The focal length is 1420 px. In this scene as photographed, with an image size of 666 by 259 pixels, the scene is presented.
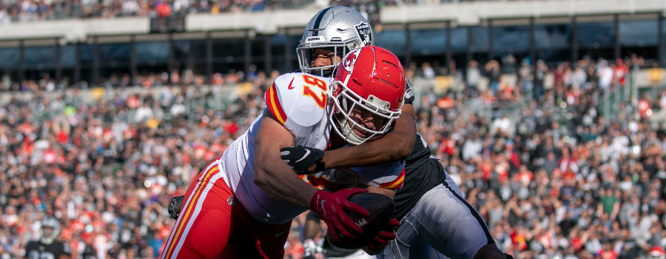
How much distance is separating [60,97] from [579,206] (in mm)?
24713

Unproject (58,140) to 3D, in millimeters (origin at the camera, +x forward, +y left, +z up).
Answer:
(35250, 6803, -285)

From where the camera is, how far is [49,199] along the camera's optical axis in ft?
92.3

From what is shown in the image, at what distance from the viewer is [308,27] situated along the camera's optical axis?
9266 mm

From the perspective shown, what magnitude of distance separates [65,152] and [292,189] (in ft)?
94.1

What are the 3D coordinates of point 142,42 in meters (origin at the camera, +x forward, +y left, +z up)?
(51.25, 6.87, 3.14)

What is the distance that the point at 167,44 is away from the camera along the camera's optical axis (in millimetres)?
50719

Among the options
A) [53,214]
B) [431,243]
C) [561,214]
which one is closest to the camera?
[431,243]

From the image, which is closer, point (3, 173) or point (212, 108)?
point (3, 173)

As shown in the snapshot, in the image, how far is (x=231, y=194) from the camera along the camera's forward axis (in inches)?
311

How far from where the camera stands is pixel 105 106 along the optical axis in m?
40.4

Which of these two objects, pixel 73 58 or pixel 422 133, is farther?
pixel 73 58

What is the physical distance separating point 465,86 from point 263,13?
1269cm

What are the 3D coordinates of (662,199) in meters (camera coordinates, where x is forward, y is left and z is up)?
(21.75, -5.05, -1.07)

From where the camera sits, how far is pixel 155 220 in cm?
2469

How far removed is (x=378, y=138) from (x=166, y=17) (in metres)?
43.4

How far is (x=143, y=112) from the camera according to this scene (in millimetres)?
37969

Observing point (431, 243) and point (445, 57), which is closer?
point (431, 243)

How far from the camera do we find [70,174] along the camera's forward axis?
31.7 meters

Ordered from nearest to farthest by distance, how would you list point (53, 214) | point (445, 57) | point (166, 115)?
point (53, 214) < point (166, 115) < point (445, 57)

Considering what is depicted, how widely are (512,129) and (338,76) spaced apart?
23.4 m

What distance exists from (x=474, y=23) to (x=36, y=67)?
1723 cm

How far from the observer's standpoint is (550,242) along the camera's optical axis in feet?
66.5
